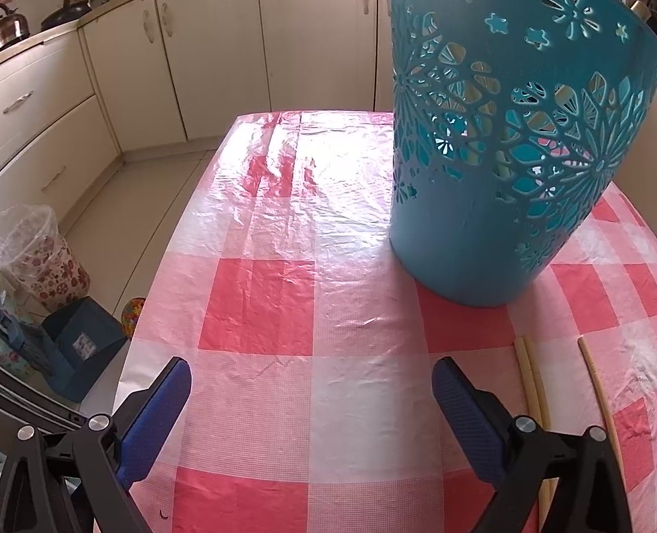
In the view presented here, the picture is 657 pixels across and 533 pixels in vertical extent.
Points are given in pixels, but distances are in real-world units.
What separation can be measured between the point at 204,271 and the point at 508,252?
153 mm

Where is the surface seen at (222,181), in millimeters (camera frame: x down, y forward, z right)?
(-64, 209, -78)

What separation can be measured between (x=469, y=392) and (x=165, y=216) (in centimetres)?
99.7

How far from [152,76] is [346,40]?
719 mm

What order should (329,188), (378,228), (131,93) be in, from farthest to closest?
(131,93) > (329,188) > (378,228)

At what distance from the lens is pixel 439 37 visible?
71 mm

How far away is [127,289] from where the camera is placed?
68.3 centimetres

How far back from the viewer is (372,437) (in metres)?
0.11

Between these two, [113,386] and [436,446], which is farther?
[113,386]

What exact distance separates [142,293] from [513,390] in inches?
31.55

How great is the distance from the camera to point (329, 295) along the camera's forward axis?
153 mm

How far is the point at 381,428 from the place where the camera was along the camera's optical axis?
110 millimetres

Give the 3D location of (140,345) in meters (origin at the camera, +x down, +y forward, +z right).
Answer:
(0.039, 0.124, -0.093)

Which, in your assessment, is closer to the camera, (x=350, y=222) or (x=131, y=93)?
(x=350, y=222)

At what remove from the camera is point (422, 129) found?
0.10 m

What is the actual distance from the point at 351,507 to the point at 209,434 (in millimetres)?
65

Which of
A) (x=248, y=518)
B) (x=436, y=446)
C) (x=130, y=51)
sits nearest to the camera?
(x=248, y=518)

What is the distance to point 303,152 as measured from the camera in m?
0.24

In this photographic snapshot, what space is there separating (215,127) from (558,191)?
119.5 cm

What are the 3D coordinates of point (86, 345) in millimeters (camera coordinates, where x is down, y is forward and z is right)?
(194, 546, -596)

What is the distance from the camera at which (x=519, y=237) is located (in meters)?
0.10

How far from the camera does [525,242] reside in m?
0.11

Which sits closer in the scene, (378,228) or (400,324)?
(400,324)
